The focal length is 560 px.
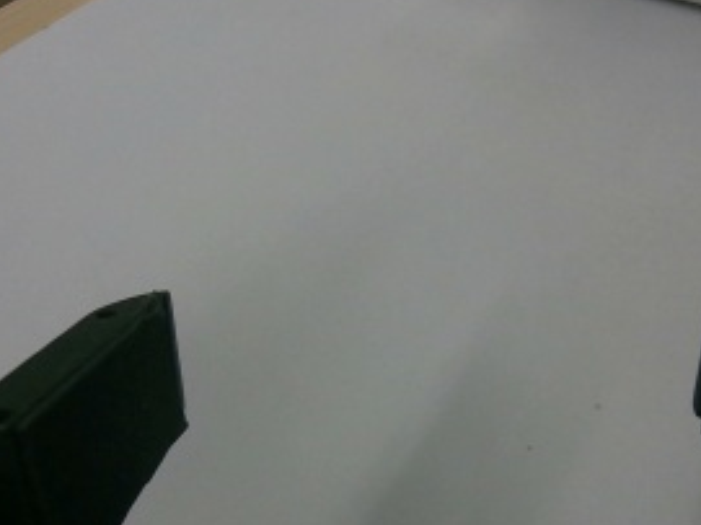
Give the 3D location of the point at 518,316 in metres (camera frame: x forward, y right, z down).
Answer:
(0.191, 0.059, 0.019)

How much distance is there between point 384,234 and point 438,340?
52 millimetres

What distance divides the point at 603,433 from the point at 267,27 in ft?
0.90

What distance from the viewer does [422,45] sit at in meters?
0.30

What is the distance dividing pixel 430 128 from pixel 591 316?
0.12 metres

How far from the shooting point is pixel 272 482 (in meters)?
0.17

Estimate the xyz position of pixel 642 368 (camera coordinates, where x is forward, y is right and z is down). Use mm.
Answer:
(174, 95, 34)

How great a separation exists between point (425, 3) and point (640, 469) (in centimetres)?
26.8

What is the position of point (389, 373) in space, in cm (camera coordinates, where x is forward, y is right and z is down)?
(18.5, 1.3, 3.7)

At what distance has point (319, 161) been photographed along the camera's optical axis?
0.824ft

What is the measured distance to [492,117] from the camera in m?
0.26

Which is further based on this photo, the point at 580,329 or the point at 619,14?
the point at 619,14

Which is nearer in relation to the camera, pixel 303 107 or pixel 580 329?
pixel 580 329

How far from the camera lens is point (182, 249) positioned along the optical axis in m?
0.23

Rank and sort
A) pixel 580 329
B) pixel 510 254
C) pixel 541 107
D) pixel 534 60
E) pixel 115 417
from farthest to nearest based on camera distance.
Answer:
pixel 534 60, pixel 541 107, pixel 510 254, pixel 580 329, pixel 115 417

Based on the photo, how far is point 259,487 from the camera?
16.8cm

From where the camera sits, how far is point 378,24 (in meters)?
0.31

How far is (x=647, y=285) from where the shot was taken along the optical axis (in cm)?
19.2

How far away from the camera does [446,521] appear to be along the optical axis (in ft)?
0.51

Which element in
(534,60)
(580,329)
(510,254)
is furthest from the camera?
(534,60)

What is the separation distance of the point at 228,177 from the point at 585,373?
167 mm

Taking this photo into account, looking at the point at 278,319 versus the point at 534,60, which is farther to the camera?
the point at 534,60

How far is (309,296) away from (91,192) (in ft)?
0.39
